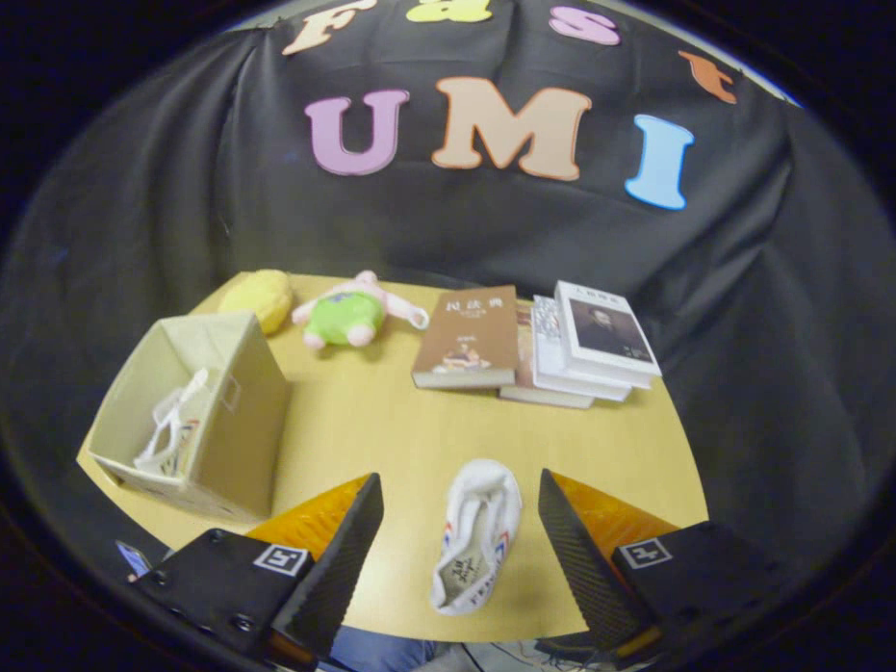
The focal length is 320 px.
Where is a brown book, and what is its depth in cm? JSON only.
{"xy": [467, 354], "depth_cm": 49.6}
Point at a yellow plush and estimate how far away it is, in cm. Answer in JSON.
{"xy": [261, 295], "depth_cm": 52.7}
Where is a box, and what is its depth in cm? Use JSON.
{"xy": [218, 484], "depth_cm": 21.1}
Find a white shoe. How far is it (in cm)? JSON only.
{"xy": [483, 494], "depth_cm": 32.5}
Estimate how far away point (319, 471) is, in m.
0.375
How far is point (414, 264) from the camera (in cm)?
89.0
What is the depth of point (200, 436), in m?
0.201
